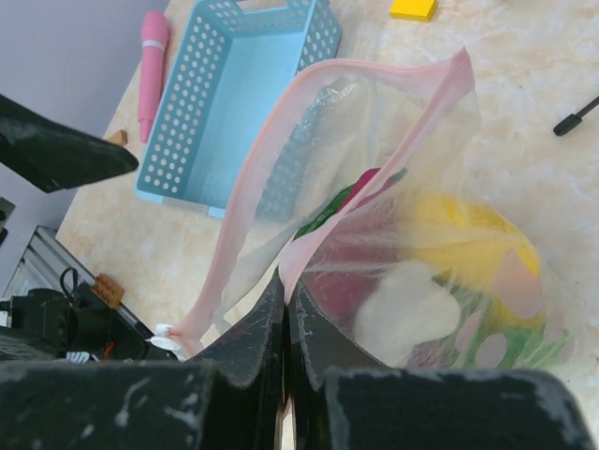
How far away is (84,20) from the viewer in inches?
27.66

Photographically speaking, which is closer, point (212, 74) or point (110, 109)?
point (212, 74)

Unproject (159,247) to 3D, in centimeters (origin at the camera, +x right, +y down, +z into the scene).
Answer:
(-21.0, 3.4, 60.6)

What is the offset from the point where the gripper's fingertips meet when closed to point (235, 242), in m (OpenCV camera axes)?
(-0.029, -0.013, 0.058)

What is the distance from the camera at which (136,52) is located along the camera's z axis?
794mm

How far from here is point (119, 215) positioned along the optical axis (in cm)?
67.0

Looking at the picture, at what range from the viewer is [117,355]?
58.3 centimetres

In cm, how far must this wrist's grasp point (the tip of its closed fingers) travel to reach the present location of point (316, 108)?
10.1

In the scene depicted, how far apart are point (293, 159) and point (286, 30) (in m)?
0.412

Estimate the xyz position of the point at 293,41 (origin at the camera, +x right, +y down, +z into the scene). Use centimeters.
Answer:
(-0.9, -25.6, 56.5)

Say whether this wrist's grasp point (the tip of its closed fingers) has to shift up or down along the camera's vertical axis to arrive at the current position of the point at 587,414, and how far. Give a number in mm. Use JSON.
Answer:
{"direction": "down", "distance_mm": 132}

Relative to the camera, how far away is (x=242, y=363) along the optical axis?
0.245 feet

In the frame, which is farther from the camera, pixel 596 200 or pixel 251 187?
pixel 596 200

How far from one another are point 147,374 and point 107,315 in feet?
2.114

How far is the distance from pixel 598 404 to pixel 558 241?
0.135 m

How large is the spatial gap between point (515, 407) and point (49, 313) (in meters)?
0.586

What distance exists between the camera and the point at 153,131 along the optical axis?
543 millimetres

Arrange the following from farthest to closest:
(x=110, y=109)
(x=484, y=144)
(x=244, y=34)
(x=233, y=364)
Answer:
(x=110, y=109) → (x=244, y=34) → (x=484, y=144) → (x=233, y=364)

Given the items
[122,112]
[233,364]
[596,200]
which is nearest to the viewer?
[233,364]

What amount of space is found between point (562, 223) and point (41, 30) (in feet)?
2.605

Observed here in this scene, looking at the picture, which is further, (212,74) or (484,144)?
(212,74)

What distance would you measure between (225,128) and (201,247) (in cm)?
17.6

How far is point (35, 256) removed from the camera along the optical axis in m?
0.762

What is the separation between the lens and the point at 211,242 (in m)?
0.559

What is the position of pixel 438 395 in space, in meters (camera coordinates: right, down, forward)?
(0.011, 0.013, 0.032)

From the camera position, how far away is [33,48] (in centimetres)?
66.3

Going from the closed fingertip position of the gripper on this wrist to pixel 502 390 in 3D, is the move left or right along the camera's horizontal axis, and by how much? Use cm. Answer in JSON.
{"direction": "right", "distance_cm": 2.0}
